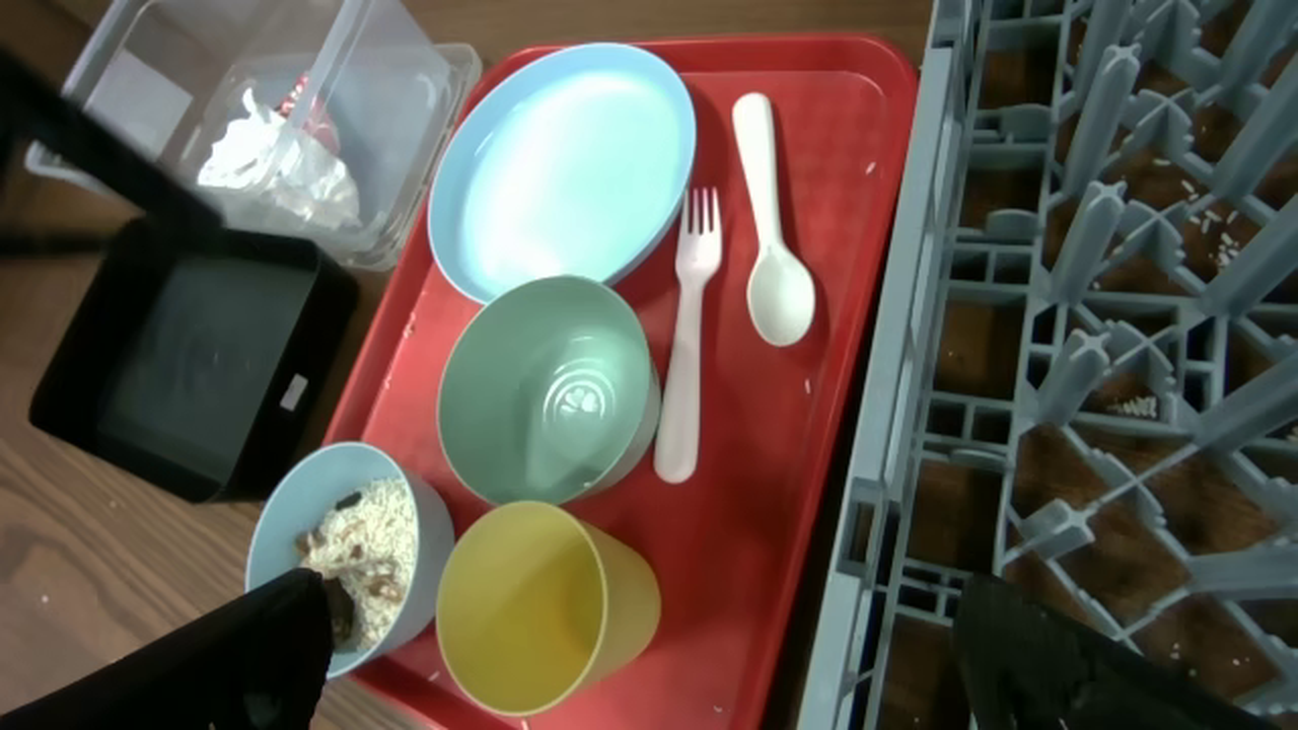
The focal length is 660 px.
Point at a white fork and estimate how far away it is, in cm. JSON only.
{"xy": [700, 209], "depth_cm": 37.1}
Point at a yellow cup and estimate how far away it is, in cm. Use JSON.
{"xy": [548, 597], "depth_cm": 31.0}
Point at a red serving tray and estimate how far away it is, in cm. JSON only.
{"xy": [718, 528], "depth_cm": 31.5}
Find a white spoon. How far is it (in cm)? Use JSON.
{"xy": [781, 290], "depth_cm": 33.4}
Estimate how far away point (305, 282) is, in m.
0.49
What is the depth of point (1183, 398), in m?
0.25
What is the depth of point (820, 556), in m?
0.29
